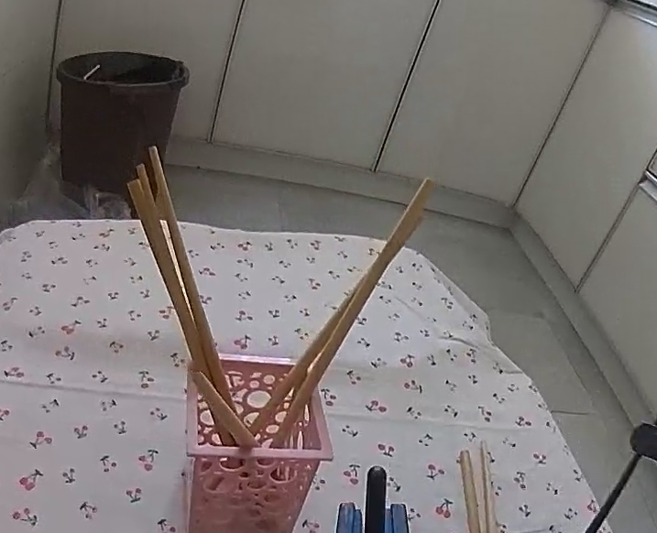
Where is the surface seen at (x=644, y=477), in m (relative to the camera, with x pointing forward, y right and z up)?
(0.855, 0.575, -0.362)

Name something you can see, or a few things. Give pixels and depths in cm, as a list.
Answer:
- brown bin [118, 107]: 93.2 cm
- cherry-print cloth [27, 428]: 35.7 cm
- pink basket [254, 464]: 28.2 cm

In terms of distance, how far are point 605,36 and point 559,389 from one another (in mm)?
861

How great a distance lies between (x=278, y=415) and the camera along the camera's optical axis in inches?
12.88

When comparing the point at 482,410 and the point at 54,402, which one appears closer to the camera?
the point at 54,402

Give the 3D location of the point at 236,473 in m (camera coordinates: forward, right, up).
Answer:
(0.282, -0.050, -0.107)

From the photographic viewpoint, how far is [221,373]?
1.039ft

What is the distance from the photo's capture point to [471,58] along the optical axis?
124.0 cm

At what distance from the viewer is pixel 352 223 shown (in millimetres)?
1319

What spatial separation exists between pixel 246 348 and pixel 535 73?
1121mm

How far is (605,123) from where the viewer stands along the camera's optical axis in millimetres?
1154

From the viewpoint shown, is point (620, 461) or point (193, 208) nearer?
point (620, 461)

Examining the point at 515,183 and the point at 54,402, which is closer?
the point at 54,402

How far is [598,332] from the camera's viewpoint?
1.101 meters

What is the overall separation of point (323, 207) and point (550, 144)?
60.1 cm

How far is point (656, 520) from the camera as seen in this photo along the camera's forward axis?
30.36 inches

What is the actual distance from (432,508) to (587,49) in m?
1.251

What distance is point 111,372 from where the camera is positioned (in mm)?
425
